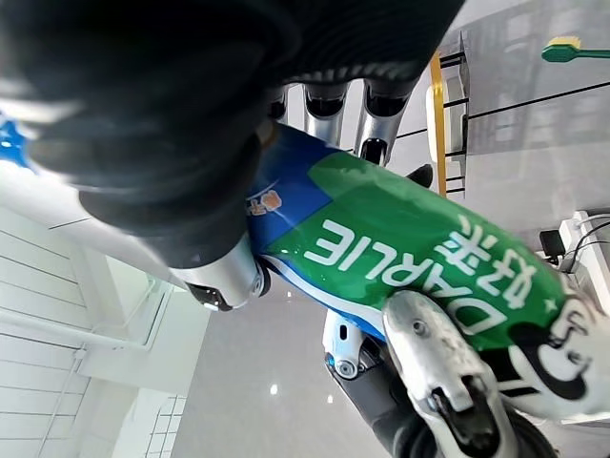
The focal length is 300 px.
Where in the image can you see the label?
(419, 248)

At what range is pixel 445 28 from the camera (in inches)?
3.17

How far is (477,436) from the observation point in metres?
0.095

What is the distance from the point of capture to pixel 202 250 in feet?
0.277

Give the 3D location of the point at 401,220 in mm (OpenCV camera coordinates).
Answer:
(43, -9, 115)

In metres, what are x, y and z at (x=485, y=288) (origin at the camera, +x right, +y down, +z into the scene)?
(0.075, 0.017, 0.115)

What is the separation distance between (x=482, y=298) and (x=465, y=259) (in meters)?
0.017

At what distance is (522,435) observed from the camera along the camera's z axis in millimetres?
115

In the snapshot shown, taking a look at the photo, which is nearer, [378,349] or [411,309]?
[411,309]

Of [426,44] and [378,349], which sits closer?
[426,44]

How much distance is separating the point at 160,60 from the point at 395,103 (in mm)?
105

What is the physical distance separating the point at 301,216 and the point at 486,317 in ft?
0.269

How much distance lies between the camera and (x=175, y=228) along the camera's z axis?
0.073 metres

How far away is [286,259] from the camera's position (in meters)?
0.128

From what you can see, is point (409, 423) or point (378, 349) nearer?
point (409, 423)

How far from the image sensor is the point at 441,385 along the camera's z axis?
9.5cm

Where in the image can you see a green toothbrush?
(578, 50)

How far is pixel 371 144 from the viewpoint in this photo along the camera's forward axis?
155 mm
